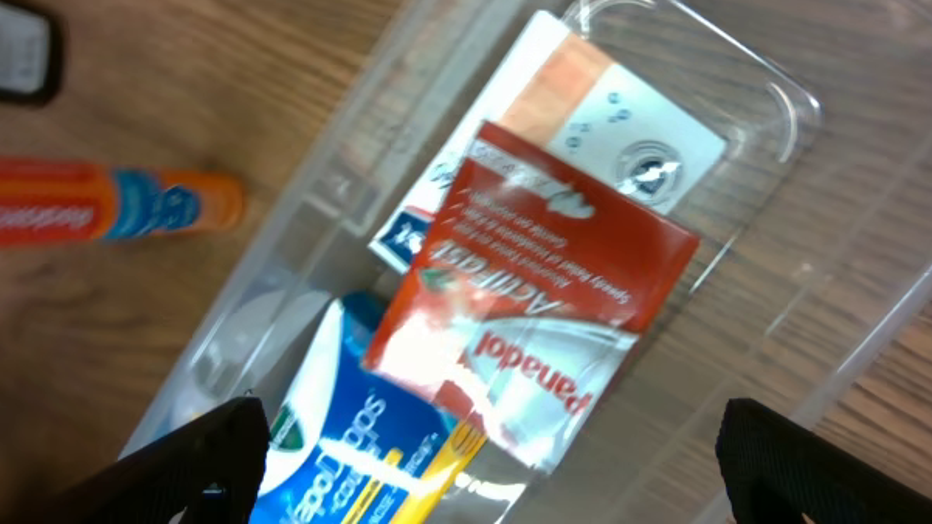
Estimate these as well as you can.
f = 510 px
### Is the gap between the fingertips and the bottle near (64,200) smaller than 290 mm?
yes

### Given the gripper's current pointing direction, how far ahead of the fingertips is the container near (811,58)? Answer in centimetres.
13.8 cm

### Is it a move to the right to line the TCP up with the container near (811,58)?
yes

